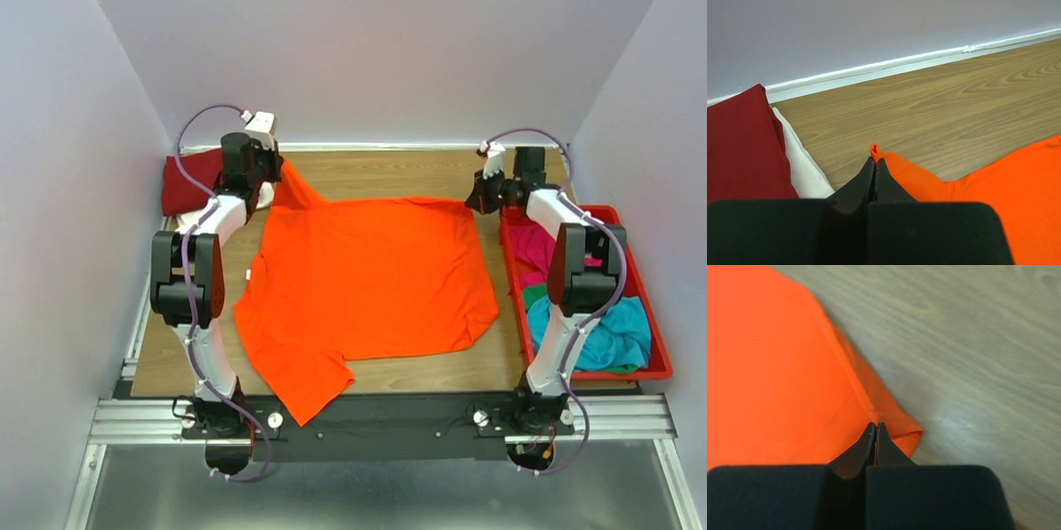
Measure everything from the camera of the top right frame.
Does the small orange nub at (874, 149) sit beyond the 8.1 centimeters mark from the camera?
Yes.
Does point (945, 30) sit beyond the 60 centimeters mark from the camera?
No.
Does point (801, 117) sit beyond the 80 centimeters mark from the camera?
No.
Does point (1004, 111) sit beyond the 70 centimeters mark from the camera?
No.
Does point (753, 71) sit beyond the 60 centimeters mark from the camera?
No.
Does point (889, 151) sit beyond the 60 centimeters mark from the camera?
No.
